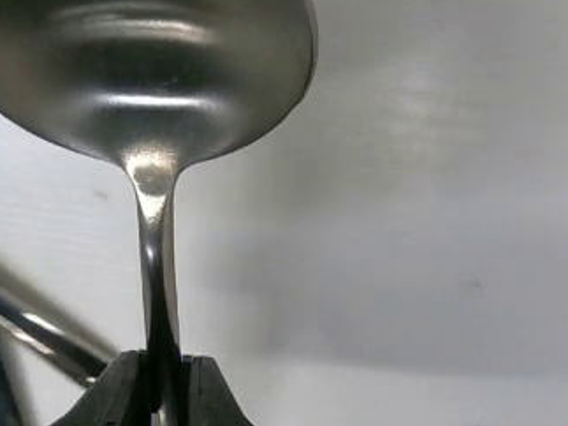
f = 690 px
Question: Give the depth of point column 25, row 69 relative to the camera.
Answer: About 116 mm from the camera.

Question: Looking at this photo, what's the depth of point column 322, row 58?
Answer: Point column 322, row 58 sits about 154 mm away.

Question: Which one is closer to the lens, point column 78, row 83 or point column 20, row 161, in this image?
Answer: Point column 78, row 83, it seems.

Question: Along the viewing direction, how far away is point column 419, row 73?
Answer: 157 mm from the camera.

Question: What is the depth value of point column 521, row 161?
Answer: I'd say 171 mm.

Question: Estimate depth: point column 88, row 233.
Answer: Looks like 175 mm.

